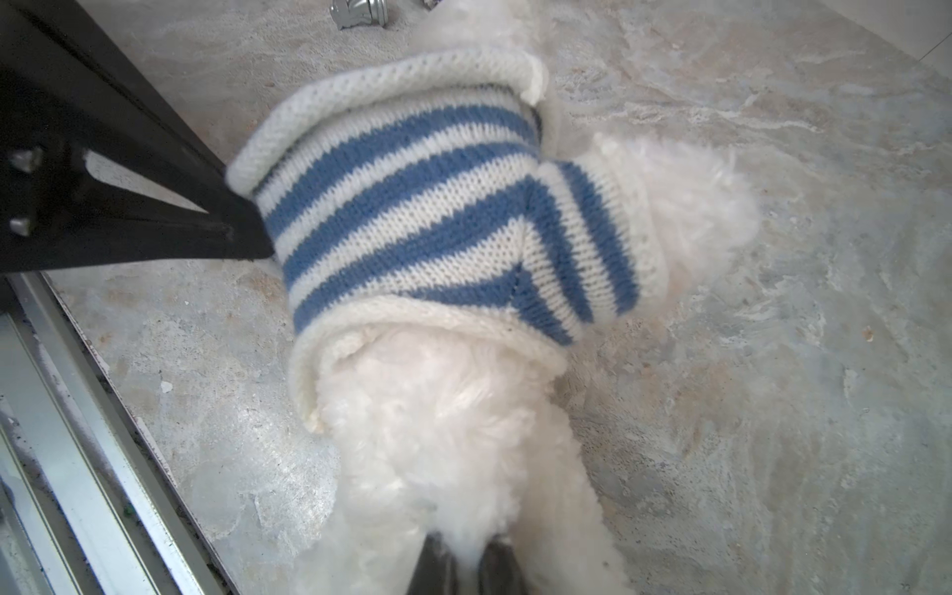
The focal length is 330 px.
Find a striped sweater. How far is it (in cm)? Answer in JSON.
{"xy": [428, 224], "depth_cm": 8.5}
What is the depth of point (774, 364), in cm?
23.5
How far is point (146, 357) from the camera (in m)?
0.23
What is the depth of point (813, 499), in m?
0.21
